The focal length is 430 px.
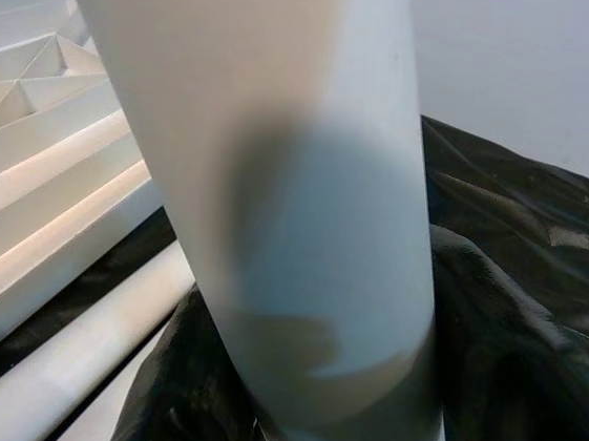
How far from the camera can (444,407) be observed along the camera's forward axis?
7.1 centimetres

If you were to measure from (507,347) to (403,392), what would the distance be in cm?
1.7

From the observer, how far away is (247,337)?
0.061m

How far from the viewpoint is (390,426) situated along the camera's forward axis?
6.6cm

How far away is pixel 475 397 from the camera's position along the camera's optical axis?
0.061 m

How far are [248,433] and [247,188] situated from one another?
0.133 feet

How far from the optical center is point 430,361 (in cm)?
6.8

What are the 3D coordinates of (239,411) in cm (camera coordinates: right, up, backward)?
(-0.8, -2.9, -6.6)

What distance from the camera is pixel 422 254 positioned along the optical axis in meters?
0.060

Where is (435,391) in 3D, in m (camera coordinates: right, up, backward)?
(0.023, -0.028, -0.070)

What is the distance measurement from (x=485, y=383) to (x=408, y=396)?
0.45 inches

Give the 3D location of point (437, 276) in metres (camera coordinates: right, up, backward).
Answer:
(0.022, -0.009, -0.068)

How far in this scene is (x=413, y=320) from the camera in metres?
0.061

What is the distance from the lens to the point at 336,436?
6.5cm

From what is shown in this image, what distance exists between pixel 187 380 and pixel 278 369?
0.042 ft

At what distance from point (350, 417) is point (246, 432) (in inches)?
0.65

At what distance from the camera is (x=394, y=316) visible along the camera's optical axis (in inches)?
2.30
